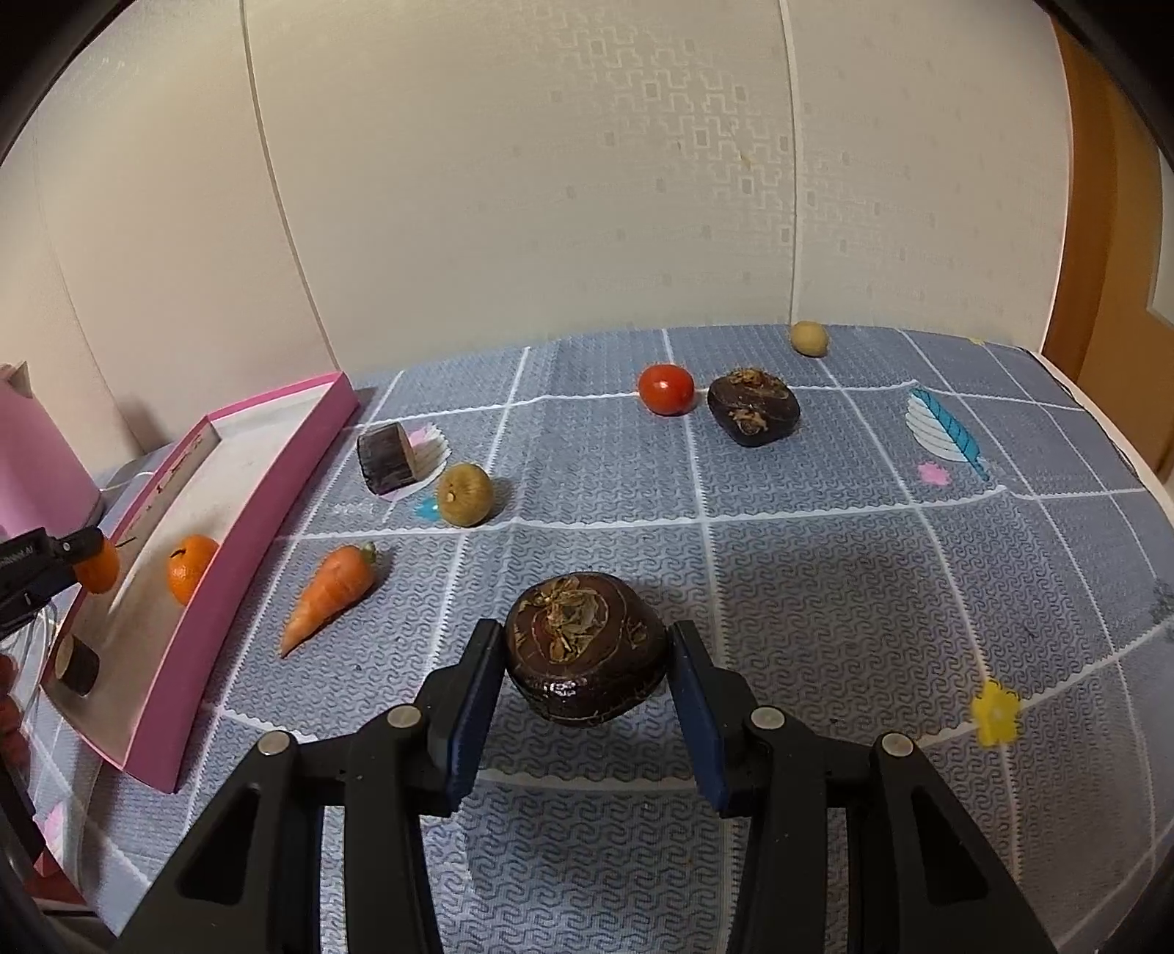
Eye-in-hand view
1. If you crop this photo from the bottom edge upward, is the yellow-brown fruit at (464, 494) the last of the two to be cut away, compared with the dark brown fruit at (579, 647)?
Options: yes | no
yes
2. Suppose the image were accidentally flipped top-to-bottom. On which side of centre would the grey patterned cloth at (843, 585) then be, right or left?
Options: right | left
right
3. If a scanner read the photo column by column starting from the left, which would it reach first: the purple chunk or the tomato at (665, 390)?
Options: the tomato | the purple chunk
the purple chunk
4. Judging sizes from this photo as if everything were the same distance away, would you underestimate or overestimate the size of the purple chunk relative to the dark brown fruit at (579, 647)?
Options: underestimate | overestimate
underestimate
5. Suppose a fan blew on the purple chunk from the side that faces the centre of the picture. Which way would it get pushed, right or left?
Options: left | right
left
